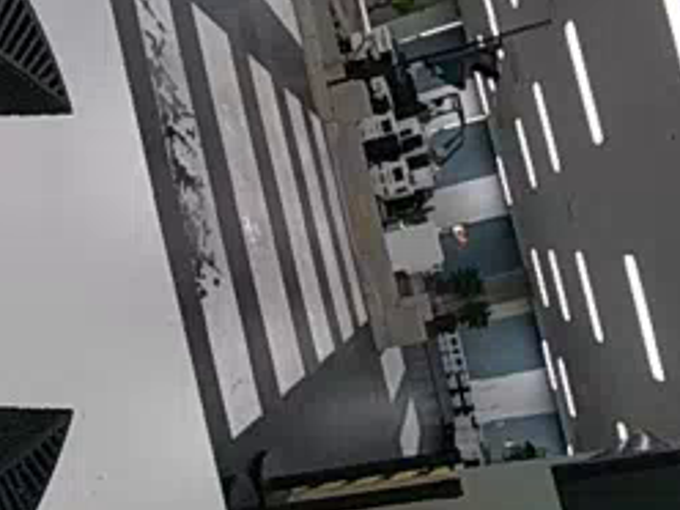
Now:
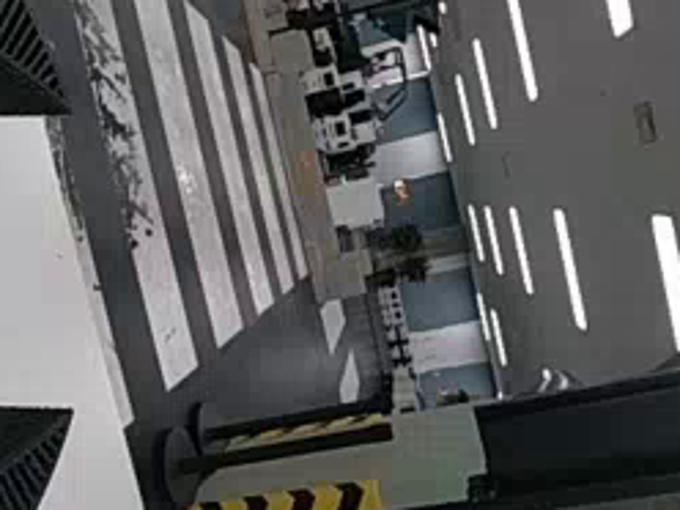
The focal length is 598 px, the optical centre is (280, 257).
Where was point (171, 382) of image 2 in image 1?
[236, 430]
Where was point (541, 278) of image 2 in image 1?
[612, 325]
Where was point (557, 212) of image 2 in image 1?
[628, 257]
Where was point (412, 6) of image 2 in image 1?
[469, 55]
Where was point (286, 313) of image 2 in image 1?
[347, 361]
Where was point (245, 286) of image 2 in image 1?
[307, 333]
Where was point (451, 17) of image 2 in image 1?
[509, 62]
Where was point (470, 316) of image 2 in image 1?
[535, 364]
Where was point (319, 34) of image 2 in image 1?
[376, 82]
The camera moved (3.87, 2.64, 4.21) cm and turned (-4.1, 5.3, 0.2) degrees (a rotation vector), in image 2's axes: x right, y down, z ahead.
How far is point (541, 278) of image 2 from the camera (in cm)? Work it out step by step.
Match in image 1: (612, 325)
Lens distortion: small
With the camera's turn undone = (612, 325) rotated by (4.1, -5.3, -0.2) degrees = (542, 279)
Disparity in x = 542 - 541 = 1 px, too small to triangulate
Estimated depth ≈ 751.0 cm
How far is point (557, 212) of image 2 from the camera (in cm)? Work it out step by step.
Match in image 1: (628, 257)
Lens distortion: small
With the camera's turn undone = (628, 257) rotated by (4.1, -5.3, -0.2) degrees = (558, 214)
Disparity in y = 214 - 212 = 2 px, too small to triangulate
Estimated depth ≈ 604.6 cm
